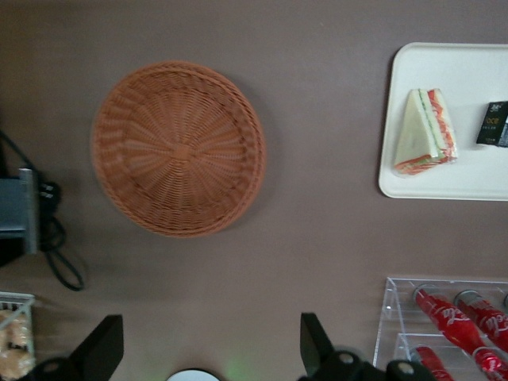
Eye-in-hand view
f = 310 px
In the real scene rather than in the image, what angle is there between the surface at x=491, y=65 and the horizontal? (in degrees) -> around 0 degrees
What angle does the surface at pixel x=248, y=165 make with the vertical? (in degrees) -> around 43 degrees
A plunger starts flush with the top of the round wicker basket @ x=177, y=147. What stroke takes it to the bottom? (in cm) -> around 4.0 cm
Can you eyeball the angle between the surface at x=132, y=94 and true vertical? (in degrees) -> around 43 degrees
